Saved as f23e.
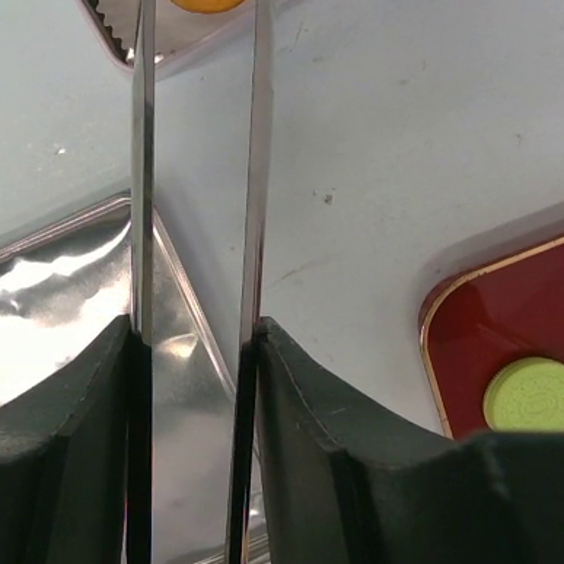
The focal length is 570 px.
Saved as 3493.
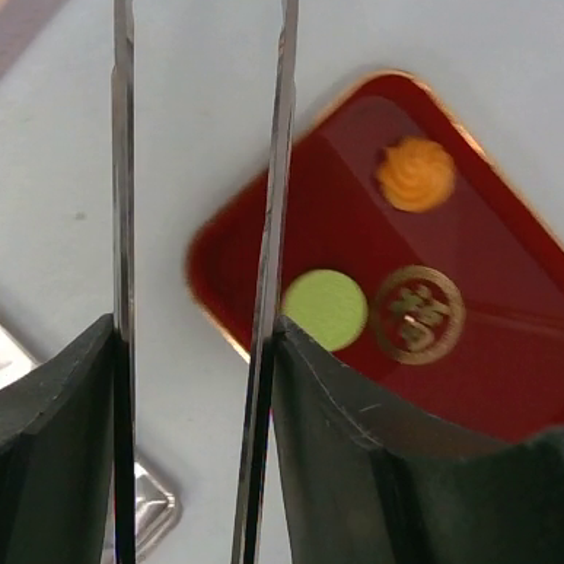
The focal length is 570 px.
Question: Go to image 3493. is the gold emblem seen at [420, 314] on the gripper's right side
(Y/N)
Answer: Y

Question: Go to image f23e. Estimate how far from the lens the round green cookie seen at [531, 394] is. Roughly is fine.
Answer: approximately 10 inches

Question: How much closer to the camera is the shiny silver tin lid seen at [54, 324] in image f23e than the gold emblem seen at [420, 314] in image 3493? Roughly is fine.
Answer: 3 inches

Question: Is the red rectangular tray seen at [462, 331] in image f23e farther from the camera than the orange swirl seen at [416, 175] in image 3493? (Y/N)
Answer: N

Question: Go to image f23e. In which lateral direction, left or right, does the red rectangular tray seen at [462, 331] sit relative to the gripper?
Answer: right

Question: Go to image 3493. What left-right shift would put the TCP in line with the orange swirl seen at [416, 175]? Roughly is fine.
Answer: 5 inches right

